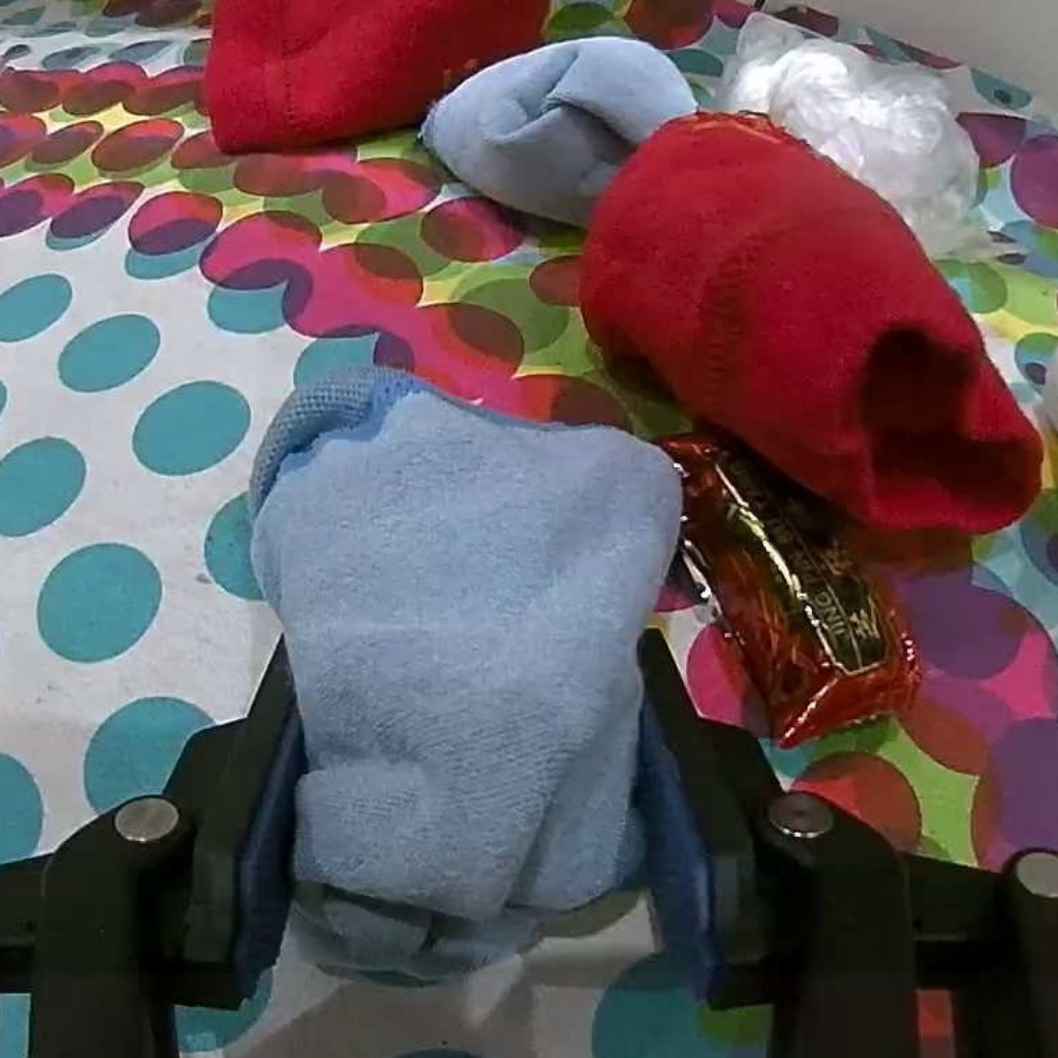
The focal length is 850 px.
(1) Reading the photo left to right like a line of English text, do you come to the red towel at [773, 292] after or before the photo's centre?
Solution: after
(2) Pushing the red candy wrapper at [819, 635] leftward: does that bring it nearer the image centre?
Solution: yes
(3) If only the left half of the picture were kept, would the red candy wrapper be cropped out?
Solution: yes
